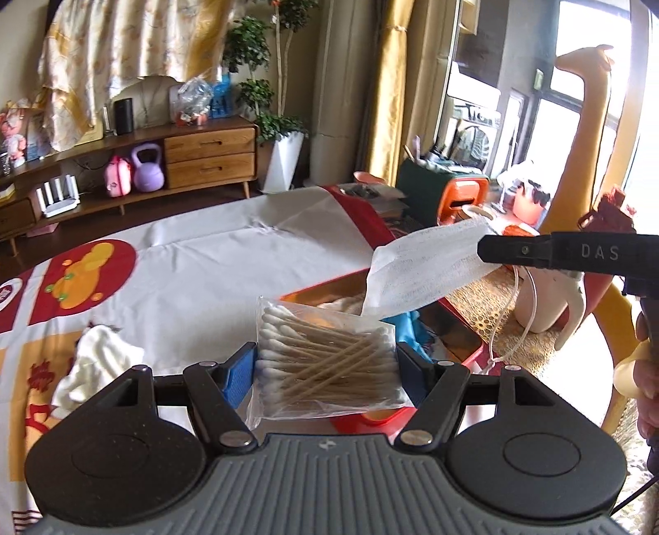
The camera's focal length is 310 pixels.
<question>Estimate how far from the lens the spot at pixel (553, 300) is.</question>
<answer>35.4 centimetres</answer>
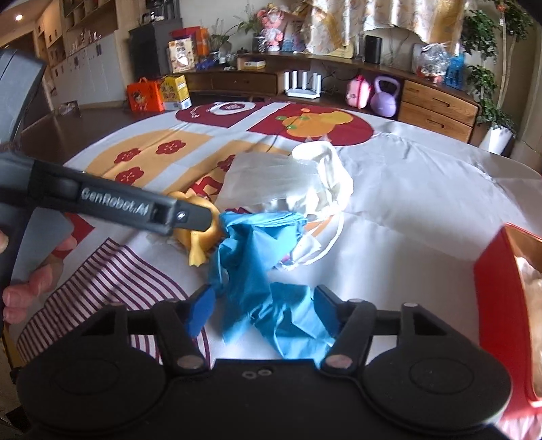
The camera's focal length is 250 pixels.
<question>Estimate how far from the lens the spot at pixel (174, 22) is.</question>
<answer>158.9 centimetres</answer>
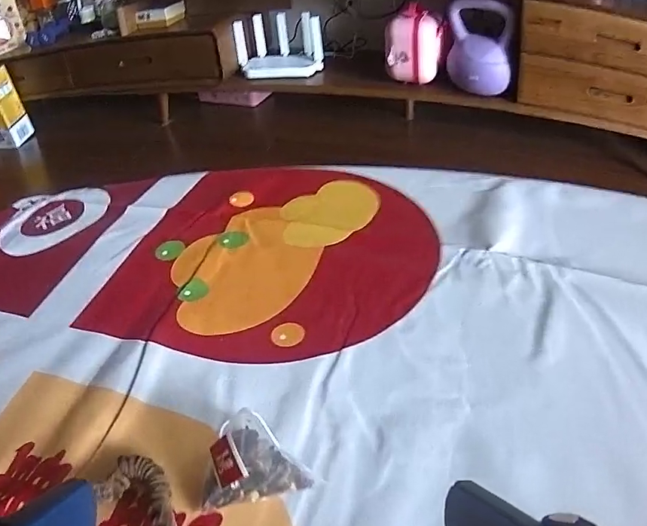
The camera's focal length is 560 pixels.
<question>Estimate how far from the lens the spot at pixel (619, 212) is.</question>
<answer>38.2 centimetres</answer>
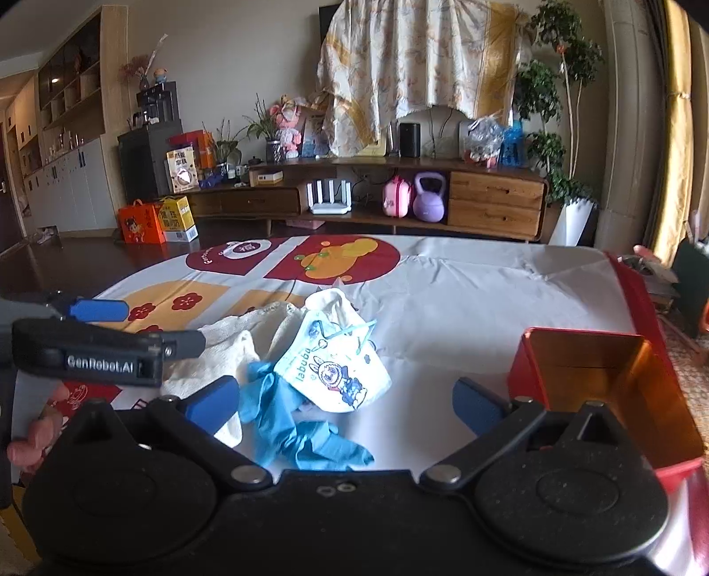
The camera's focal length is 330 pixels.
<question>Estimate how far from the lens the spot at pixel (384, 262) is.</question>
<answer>55.5 centimetres</answer>
